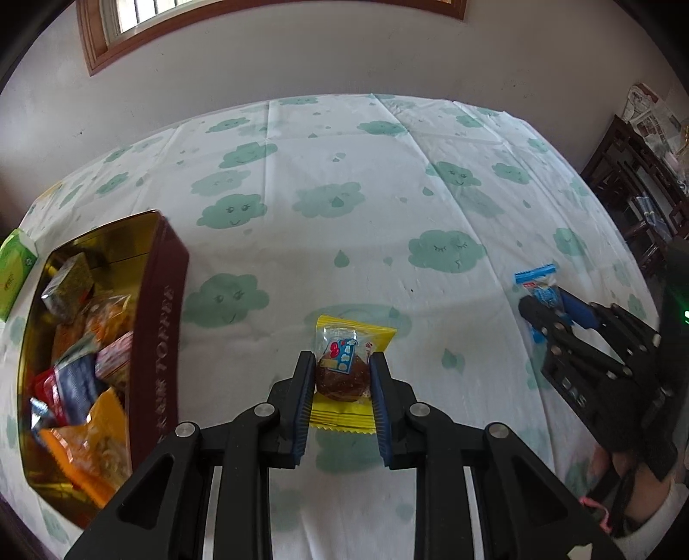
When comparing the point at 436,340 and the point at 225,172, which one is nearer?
the point at 436,340

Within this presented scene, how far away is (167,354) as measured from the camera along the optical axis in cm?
14.0

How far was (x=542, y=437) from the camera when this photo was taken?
5.16 inches

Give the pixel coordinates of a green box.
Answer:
(15,267)

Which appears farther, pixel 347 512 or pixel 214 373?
pixel 214 373

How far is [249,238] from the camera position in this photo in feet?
0.671

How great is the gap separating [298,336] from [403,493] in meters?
0.121

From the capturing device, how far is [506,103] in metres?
0.892

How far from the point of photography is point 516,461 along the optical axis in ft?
0.165

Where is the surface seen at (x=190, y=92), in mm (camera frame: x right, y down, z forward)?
(-604, -790, 694)

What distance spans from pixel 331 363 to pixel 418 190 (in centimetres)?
19.8

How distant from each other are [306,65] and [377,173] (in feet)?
2.952

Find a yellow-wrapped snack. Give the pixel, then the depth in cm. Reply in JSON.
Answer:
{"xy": [347, 379], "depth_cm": 11.3}

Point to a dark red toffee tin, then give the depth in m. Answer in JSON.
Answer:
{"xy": [159, 328], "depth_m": 0.137}

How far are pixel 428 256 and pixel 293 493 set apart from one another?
0.192m

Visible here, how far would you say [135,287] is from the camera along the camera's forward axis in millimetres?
179

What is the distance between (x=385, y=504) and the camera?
11.8cm

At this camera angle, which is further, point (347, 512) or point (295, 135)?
point (295, 135)

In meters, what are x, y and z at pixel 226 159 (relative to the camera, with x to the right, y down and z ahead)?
(-0.137, -0.157, 0.263)

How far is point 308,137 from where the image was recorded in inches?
11.14
